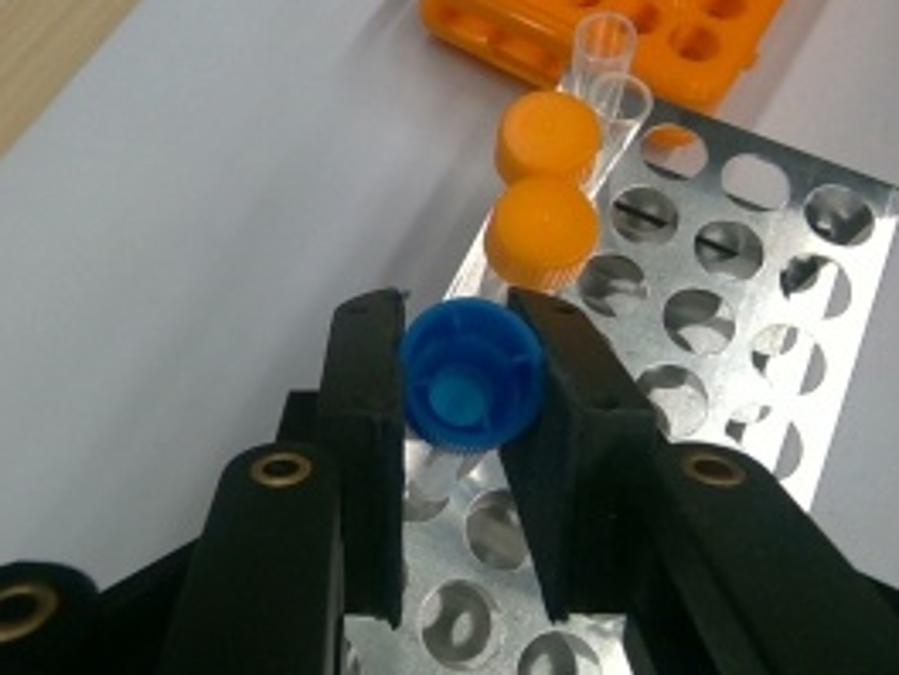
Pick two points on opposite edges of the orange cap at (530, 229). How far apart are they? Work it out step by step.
Real span ~ 2.0 cm
Edges: (491, 217), (591, 250)
Span in the image = sqrt((591 - 491)**2 + (250 - 217)**2) = 105 px
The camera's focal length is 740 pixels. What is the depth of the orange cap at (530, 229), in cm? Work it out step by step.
Distance = focal length * real span / span in the image = 740 * 2.0 / 105 = 14.1 cm
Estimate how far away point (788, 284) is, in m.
0.194
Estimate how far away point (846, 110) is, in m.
0.301
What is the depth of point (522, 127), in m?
0.151
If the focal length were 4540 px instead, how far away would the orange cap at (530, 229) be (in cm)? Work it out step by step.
Distance = focal length * real span / span in the image = 4540 * 2.0 / 105 = 86.5 cm
